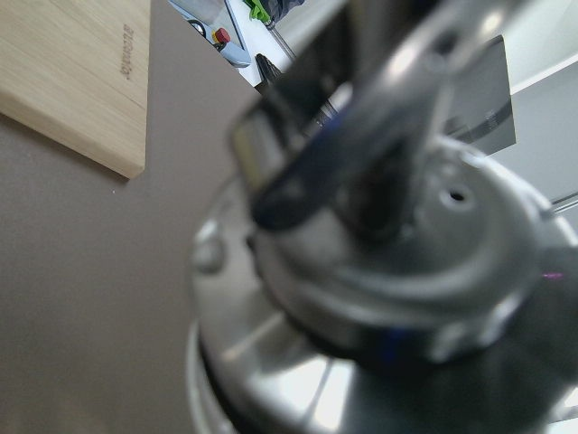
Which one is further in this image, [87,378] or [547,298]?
[87,378]

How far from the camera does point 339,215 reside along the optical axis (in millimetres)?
136

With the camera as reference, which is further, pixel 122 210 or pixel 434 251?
pixel 122 210

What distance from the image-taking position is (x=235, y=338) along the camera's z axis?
4.68 inches

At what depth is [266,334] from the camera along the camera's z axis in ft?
0.391

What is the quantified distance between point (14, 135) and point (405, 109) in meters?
0.246

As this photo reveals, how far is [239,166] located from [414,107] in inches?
2.98

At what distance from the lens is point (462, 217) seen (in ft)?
0.457

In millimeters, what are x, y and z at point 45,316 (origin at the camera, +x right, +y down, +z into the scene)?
(-130, 54, 222)

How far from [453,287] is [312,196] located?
0.161 ft

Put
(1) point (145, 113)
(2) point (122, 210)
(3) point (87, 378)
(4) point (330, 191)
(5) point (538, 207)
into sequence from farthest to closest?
(1) point (145, 113) > (2) point (122, 210) > (3) point (87, 378) > (5) point (538, 207) > (4) point (330, 191)

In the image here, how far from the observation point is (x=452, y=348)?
113 mm

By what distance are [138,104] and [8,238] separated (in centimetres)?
16.1

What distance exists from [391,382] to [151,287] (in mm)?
222

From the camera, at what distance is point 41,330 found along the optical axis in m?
0.217

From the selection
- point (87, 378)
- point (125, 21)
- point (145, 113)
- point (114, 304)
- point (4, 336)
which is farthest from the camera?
point (125, 21)

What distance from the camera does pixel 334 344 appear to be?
116 mm

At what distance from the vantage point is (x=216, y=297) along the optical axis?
4.99 inches

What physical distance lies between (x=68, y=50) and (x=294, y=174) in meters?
0.264

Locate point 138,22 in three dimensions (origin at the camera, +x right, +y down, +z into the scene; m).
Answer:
(-0.144, -0.184, 0.397)

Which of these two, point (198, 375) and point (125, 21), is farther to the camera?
point (125, 21)

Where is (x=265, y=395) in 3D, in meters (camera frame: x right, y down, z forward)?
(-0.007, 0.047, 0.109)

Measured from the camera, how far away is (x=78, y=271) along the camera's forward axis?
0.250 m
